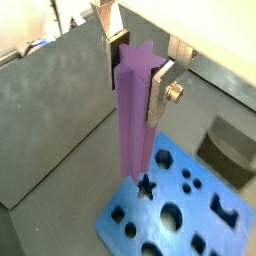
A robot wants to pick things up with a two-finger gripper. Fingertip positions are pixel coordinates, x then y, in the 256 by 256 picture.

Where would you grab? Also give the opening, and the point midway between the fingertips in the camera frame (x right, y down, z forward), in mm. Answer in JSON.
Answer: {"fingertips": [[204, 148], [212, 128]], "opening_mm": 59, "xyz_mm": [208, 17, 387]}

